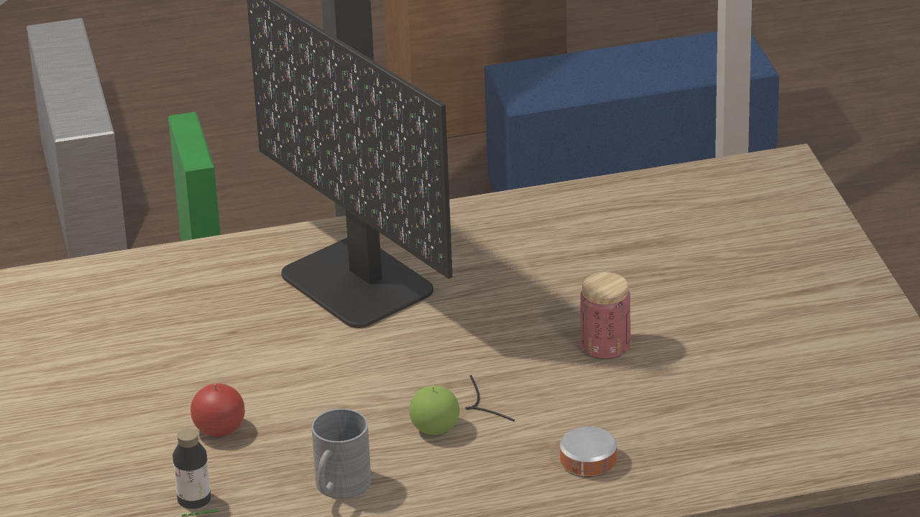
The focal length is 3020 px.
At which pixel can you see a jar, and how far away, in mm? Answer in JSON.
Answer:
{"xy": [605, 315], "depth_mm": 4663}

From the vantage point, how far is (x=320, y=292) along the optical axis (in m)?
4.88

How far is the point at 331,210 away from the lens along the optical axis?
21.499 ft

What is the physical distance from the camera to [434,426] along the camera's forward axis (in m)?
4.53

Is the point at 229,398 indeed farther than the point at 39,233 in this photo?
No

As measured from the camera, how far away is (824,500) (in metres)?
4.43

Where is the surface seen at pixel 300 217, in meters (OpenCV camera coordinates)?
(-0.346, -0.088, 6.531)

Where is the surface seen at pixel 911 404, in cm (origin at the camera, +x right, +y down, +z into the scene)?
(68.7, 22.3, 459.2)

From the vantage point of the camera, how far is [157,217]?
257.85 inches

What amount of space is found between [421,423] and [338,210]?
1.70m

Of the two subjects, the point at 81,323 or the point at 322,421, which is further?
the point at 81,323

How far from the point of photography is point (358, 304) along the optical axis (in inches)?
190.80

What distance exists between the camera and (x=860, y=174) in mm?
6601

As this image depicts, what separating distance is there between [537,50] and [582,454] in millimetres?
2376

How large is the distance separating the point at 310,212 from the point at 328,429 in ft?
6.94

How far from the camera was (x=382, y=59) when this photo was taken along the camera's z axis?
708.8cm

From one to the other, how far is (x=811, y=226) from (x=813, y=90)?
1.94 metres

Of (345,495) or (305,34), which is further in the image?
(305,34)
